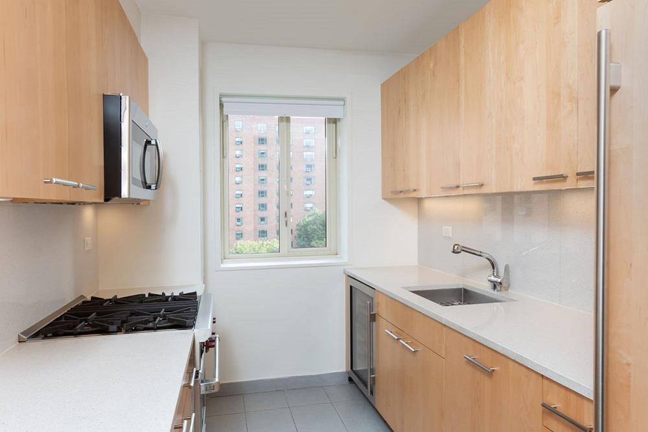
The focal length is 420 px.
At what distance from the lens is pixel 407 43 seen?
10.3 ft

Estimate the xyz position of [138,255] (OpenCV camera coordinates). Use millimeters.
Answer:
(-1171, 248, 2662)

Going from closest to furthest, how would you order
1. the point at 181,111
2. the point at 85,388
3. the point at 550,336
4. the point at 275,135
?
the point at 85,388
the point at 550,336
the point at 181,111
the point at 275,135

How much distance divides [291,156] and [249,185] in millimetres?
422

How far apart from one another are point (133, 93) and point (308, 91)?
4.61ft

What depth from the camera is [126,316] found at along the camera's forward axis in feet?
6.08

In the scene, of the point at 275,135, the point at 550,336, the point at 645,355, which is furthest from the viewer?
the point at 275,135

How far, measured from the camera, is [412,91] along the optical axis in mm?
2748

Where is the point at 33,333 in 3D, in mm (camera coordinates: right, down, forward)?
(-1099, 445, 1590)

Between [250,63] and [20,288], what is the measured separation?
217cm

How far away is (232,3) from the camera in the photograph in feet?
8.19

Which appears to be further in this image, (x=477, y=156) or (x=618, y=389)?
(x=477, y=156)

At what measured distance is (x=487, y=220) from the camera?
2506 millimetres

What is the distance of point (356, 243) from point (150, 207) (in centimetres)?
153

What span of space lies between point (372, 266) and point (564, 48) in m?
2.15

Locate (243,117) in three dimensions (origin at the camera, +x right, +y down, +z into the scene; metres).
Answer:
(-0.64, -0.78, 3.32)

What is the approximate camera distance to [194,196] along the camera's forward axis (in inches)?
109

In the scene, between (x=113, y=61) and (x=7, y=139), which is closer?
(x=7, y=139)

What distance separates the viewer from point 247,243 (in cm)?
337

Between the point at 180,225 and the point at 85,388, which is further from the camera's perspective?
the point at 180,225

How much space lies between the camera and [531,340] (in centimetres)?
147

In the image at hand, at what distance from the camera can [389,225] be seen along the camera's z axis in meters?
3.37

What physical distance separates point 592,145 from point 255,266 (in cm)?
231
